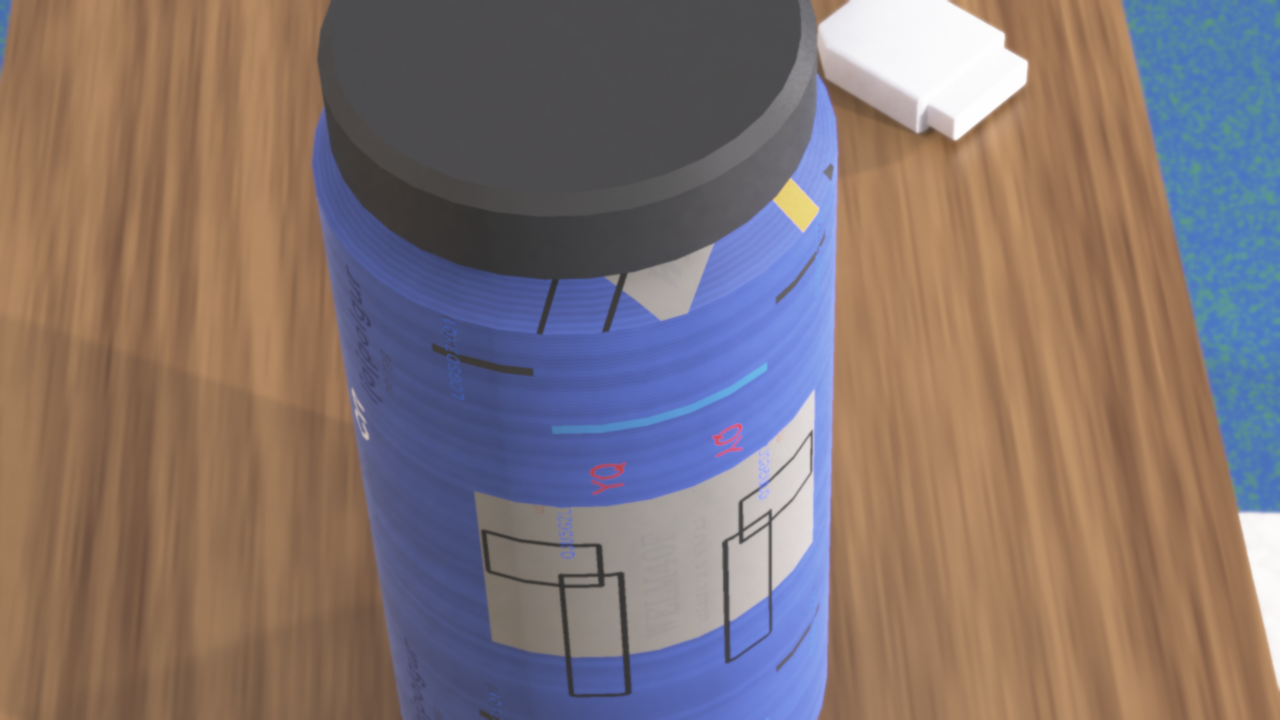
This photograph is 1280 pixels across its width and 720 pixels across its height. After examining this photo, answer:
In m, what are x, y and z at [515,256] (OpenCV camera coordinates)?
(-0.015, -0.013, 0.362)

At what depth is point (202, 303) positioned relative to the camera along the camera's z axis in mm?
542

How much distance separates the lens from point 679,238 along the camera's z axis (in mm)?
363

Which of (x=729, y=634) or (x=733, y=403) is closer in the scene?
(x=733, y=403)

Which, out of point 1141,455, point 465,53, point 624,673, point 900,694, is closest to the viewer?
point 465,53

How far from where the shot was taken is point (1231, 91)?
6.701ft

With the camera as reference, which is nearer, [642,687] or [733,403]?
[733,403]

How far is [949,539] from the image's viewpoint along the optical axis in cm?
49.9

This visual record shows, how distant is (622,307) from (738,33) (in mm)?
38

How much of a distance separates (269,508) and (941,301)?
12.6cm

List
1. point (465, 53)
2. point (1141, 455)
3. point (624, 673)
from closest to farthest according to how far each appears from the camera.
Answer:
1. point (465, 53)
2. point (624, 673)
3. point (1141, 455)

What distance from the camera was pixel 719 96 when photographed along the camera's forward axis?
0.366 metres

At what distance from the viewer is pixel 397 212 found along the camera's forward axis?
367 millimetres

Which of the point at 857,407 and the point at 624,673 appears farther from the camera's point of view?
the point at 857,407

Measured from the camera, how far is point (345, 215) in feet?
1.246

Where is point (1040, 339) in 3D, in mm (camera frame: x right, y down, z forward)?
(71, -4, 529)

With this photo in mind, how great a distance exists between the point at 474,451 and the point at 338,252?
0.031 metres

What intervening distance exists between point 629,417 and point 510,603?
0.044m

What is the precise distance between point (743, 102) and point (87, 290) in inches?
8.40

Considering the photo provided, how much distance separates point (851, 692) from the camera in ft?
1.573

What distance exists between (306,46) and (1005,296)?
15.0cm

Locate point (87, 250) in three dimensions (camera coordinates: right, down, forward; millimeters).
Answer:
(-102, -20, 552)

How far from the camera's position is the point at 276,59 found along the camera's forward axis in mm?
585
